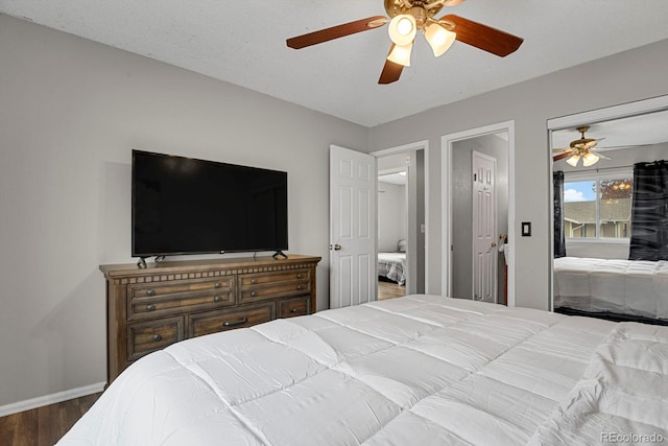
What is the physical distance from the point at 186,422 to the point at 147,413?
7.5 inches

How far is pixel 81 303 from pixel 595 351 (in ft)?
9.76

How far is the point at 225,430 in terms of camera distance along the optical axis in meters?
0.75

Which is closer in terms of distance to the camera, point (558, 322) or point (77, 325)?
point (558, 322)

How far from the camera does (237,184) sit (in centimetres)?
290

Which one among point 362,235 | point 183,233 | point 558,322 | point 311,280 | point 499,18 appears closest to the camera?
point 558,322

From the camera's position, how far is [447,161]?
3609 millimetres

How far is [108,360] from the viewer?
96.1 inches

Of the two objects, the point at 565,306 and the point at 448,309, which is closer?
the point at 448,309

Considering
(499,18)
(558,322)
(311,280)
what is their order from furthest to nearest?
(311,280) → (499,18) → (558,322)

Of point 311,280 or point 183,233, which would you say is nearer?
point 183,233

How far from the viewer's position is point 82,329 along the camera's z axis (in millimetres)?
2373

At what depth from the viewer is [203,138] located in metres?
2.96

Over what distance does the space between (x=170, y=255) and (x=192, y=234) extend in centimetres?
22

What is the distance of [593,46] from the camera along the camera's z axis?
2486 mm

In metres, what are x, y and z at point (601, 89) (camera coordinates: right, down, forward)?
(2.13, -1.06, 2.67)

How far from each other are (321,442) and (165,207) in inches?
87.9

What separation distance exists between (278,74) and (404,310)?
89.0 inches

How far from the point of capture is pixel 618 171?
3.17 meters

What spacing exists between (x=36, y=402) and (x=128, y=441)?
6.55ft

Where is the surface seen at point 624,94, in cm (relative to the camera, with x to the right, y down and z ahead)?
(223, -98, 257)

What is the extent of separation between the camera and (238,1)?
1.99 m

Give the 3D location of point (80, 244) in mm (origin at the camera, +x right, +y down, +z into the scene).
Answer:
(-1788, 155, 2369)
